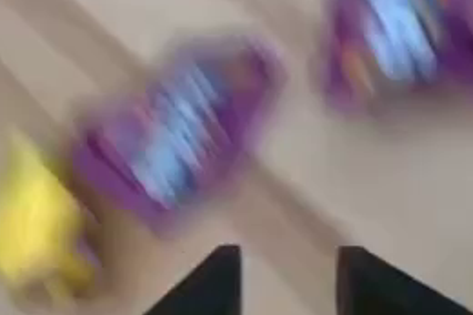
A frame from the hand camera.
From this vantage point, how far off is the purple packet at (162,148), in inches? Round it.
approx. 8 in

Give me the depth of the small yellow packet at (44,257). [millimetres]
approx. 203 mm

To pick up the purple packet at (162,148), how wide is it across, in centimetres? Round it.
approx. 4 cm

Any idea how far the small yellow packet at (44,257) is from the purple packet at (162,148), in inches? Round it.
approx. 2 in

